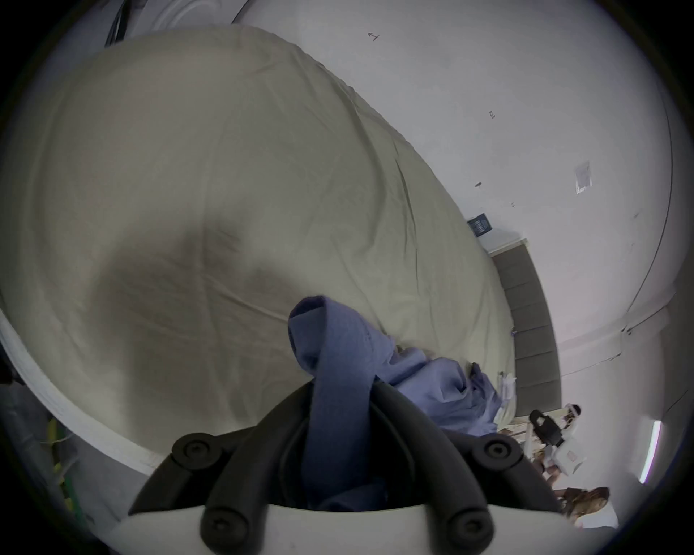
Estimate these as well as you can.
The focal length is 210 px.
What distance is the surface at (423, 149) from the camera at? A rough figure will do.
906mm.
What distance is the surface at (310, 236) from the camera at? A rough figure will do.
218mm.
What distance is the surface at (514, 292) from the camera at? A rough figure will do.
1039mm.
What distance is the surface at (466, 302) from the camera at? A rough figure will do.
517mm.
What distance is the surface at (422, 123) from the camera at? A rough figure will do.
788mm.
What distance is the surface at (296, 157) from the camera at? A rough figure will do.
240mm.
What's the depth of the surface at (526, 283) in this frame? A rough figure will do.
994mm.
